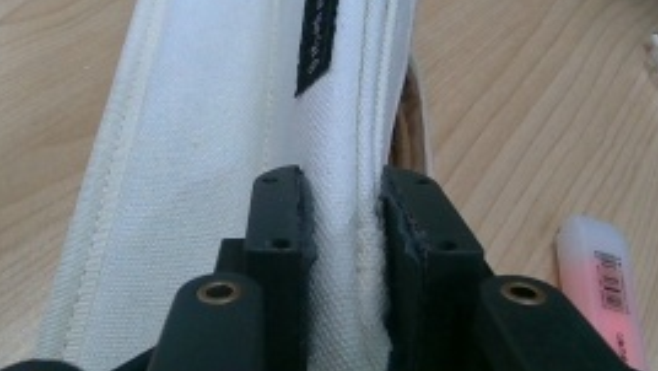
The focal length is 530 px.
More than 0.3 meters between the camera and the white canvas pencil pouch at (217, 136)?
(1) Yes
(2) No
(2)

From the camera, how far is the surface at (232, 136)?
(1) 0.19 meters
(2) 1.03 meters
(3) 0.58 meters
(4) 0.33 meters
(1)

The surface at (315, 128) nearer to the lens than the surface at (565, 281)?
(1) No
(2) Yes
(2)

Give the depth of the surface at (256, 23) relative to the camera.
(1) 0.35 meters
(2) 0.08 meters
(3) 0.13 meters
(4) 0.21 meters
(4)

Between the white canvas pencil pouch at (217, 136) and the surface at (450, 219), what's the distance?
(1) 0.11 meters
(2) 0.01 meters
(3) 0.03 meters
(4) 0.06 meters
(1)

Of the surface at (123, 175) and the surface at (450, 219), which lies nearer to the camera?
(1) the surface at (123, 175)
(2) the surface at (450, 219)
(2)

